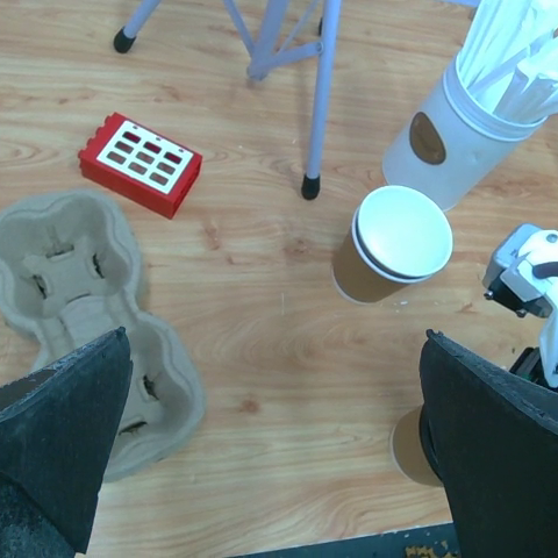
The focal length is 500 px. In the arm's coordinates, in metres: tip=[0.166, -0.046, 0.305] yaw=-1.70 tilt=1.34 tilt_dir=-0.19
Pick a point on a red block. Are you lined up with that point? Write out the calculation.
Red block: at (131, 159)
Where the gripper would land if it went straight down: (186, 457)
Error right in the picture ≈ -0.076 m
Error up in the picture ≈ 0.258 m
Picture right, in the arm's axes = (cos(yaw), sin(yaw)) = (cos(-1.70), sin(-1.70)) = (-0.129, -0.992)
Picture up, in the arm's axes = (-sin(yaw), cos(yaw)) = (0.992, -0.129)
Move = error right × picture right + error up × picture up = -0.076 × (-0.129, -0.992) + 0.258 × (0.992, -0.129) = (0.266, 0.042) m
New position = tip + move = (0.166, -0.046) + (0.266, 0.042) = (0.432, -0.004) m
Length of the move = √(0.266² + 0.042²) = 0.269 m
Lined up (within 0.02 m)? 0.269 ≥ 0.02, so no
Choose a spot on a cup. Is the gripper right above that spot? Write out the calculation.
Cup: at (395, 250)
Where the gripper would land if it went straight down: (186, 457)
Error right in the picture ≈ 0.150 m
Error up in the picture ≈ 0.158 m
Picture right, in the arm's axes = (cos(yaw), sin(yaw)) = (cos(-1.70), sin(-1.70)) = (-0.129, -0.992)
Picture up, in the arm's axes = (-sin(yaw), cos(yaw)) = (0.992, -0.129)
Move = error right × picture right + error up × picture up = 0.150 × (-0.129, -0.992) + 0.158 × (0.992, -0.129) = (0.137, -0.169) m
New position = tip + move = (0.166, -0.046) + (0.137, -0.169) = (0.303, -0.215) m
Length of the move = √(0.137² + (-0.169)²) = 0.218 m
Lined up (within 0.02 m)? 0.218 ≥ 0.02, so no
